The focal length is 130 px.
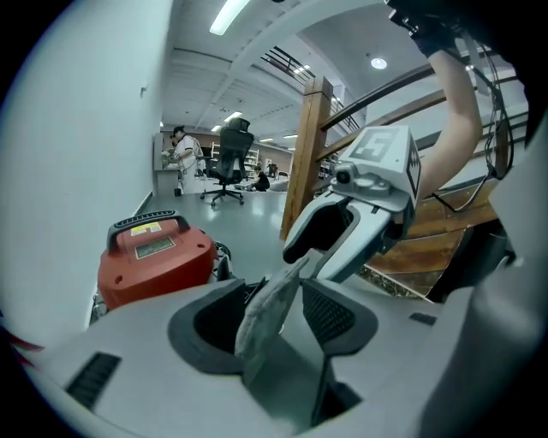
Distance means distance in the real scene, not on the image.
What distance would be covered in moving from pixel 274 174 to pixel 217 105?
345.3cm

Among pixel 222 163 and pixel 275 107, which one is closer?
pixel 222 163

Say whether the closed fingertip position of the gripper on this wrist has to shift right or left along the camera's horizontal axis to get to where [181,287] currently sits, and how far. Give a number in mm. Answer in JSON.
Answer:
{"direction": "left", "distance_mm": 124}

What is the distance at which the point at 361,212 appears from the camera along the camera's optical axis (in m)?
0.118

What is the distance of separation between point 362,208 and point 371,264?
2.686 feet

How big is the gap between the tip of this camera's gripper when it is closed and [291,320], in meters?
0.512

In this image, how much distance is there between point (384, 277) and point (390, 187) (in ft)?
2.794

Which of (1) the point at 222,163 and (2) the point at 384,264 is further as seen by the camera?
(1) the point at 222,163

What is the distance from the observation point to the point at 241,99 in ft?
9.457

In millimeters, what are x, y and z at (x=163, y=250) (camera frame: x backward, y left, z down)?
(-153, 164, 48)

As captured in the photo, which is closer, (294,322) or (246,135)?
(294,322)

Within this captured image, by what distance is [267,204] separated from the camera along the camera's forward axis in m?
2.109

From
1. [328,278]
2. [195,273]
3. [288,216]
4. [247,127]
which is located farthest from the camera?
[247,127]

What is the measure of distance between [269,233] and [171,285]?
1.045m

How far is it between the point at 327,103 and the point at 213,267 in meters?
1.101

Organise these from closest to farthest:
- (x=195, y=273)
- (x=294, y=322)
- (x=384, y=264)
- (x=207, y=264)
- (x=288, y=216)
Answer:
(x=195, y=273), (x=207, y=264), (x=294, y=322), (x=384, y=264), (x=288, y=216)

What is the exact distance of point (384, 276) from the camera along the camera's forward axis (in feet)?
2.013

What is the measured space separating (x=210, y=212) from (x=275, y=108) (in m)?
3.869

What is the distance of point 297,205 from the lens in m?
0.924

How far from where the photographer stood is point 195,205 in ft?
5.069

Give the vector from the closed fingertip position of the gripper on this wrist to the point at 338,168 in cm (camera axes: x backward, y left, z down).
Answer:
(-3.2, -7.0, -11.3)

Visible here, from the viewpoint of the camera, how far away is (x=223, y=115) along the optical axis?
144.74 inches

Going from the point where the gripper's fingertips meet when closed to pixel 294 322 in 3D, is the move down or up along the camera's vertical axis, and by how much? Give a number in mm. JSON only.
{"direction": "down", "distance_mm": 379}

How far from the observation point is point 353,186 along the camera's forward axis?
13.6cm

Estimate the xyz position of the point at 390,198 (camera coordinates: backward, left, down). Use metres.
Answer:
(-0.102, -0.116, -0.019)

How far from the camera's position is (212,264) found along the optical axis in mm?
190

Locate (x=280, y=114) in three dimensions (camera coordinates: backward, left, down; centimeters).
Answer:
(-351.0, -19.5, -335.4)
